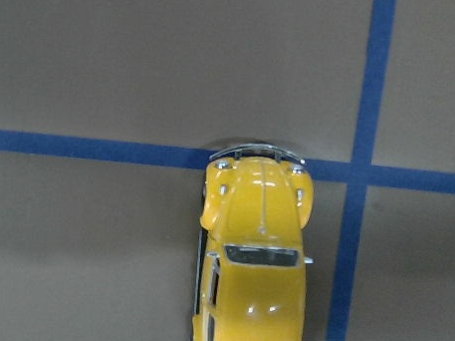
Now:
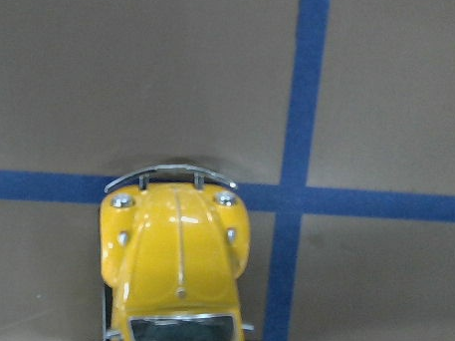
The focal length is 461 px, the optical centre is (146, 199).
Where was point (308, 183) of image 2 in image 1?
[373, 162]
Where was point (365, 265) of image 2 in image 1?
[417, 229]
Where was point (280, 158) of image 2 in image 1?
[351, 142]
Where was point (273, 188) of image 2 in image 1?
[345, 165]
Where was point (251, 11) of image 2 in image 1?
[333, 33]
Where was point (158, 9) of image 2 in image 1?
[265, 30]
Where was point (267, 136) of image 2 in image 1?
[342, 125]
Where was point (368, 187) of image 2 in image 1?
[420, 168]
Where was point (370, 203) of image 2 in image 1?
[421, 180]
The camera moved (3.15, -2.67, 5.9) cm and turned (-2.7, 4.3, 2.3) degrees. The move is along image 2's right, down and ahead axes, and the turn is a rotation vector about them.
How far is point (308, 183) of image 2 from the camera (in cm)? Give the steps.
Match in image 1: (373, 162)
Lens distortion: small
With the camera's turn undone = (373, 162) rotated by (2.7, -4.3, -2.3) degrees = (331, 133)
Shift in y = 133 − 183 = -50 px
Pixels from centre = 133 − 199 = -66 px
Depth = (focal length × move down − pixels from centre × move ahead) / shift = (461 × (-2.67) − (-66) × 5.9) / (-50) = (-1230.87 − (-389.4)) / (-50) = -841.47 / (-50) = 16.8 cm
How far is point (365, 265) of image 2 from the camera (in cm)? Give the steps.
Match in image 1: (417, 229)
Lens distortion: small
With the camera's turn undone = (417, 229) rotated by (2.7, -4.3, -2.3) degrees = (373, 197)
Shift in y = 197 − 265 = -68 px
Pixels from centre = 197 − 199 = -2 px
Depth = (focal length × move down − pixels from centre × move ahead) / shift = (461 × (-2.67) − (-2) × 5.9) / (-68) = (-1230.87 − (-11.8)) / (-68) = -1219.07 / (-68) = 17.9 cm
